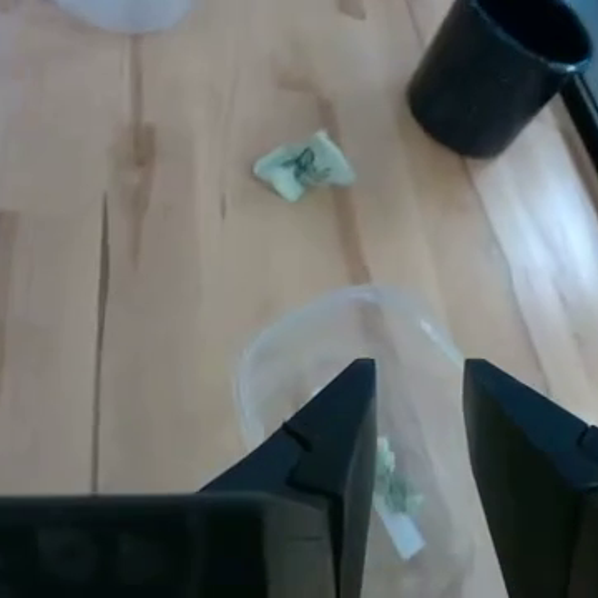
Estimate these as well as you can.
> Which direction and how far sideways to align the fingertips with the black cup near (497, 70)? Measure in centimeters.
5.9 cm to the right, approximately.
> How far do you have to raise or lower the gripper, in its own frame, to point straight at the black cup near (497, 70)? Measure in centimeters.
Shift 6.9 cm up.
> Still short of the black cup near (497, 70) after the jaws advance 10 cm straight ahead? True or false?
true
